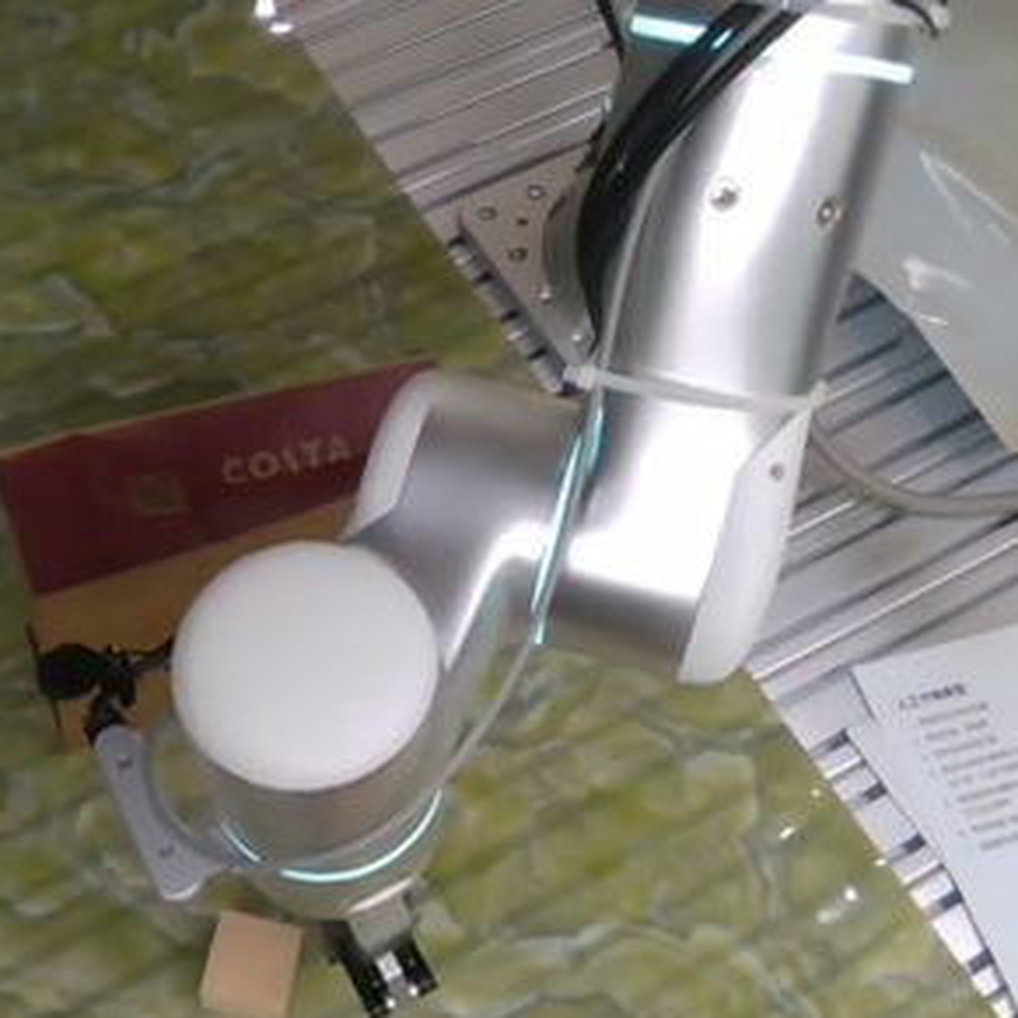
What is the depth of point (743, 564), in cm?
59.8
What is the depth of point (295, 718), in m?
0.522
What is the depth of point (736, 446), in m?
0.591
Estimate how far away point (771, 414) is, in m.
0.589
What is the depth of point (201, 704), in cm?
53.2
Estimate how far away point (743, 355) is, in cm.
58.0
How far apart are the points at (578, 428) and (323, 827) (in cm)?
18.1
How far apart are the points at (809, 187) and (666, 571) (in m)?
0.147
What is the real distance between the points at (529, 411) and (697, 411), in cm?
6.9
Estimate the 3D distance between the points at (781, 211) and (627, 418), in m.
0.091
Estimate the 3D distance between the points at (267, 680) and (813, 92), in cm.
27.1
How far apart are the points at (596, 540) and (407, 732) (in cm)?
11.4
